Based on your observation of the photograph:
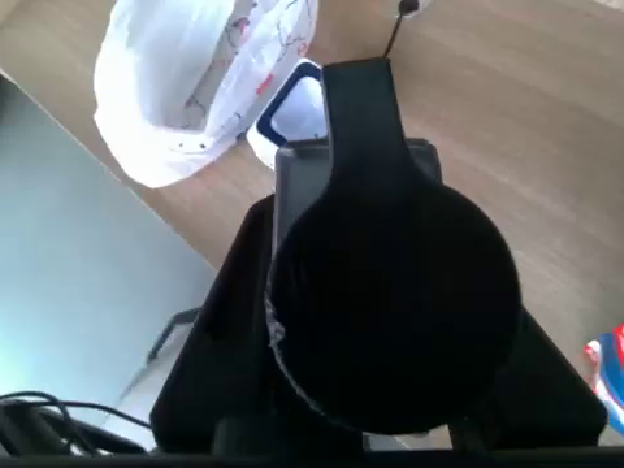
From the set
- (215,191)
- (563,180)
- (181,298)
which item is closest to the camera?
(563,180)

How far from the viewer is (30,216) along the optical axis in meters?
1.510

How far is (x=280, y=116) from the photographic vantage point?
445 mm

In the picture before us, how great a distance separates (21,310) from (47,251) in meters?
0.209

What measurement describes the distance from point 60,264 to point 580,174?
1509 mm

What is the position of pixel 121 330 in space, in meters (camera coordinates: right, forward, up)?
(-0.585, 1.290, -0.297)

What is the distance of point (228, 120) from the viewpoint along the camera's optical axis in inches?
18.43

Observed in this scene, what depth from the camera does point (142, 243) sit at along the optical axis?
135.7cm

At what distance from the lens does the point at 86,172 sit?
1.505 metres

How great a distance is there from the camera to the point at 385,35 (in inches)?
20.23

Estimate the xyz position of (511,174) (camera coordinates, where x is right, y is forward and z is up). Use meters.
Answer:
(0.201, 0.429, 0.060)

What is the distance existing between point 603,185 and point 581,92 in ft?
0.341

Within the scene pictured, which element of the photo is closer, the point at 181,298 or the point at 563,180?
the point at 563,180

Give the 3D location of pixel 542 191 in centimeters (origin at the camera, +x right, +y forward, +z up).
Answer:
(22.6, 41.6, 4.2)

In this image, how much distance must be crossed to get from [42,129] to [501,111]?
173.1cm

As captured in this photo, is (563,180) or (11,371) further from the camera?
(11,371)

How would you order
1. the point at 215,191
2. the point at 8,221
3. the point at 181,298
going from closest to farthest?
the point at 215,191 → the point at 181,298 → the point at 8,221

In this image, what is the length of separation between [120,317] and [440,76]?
3.911 ft

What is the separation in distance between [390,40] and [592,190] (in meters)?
0.277

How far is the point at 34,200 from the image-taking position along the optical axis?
5.002 feet

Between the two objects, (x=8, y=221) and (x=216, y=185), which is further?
(x=8, y=221)

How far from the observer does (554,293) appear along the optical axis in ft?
1.271

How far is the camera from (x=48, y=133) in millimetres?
1605
